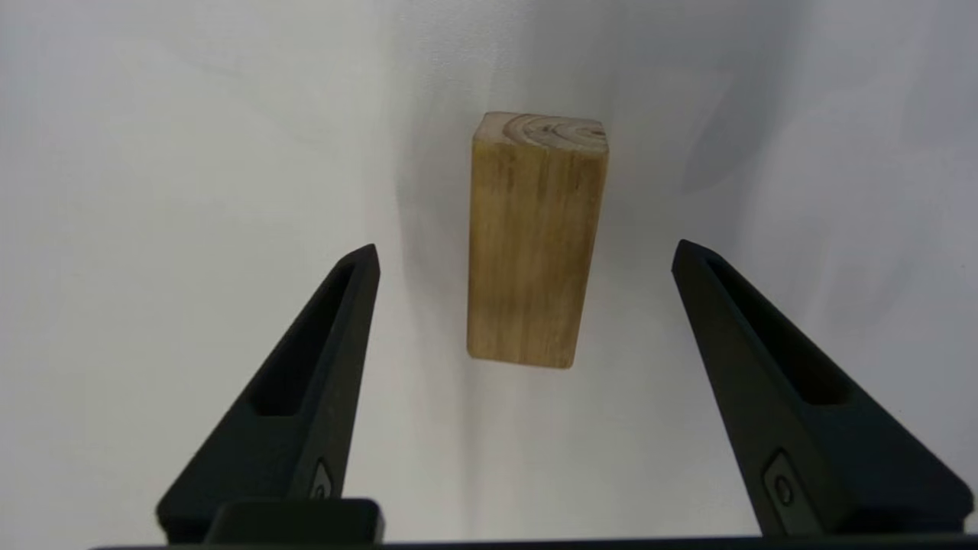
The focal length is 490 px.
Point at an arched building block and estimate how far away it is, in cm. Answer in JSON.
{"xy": [535, 236], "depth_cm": 11.0}
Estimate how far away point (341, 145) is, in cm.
13.3
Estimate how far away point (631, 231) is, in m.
0.138
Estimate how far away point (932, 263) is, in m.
0.133
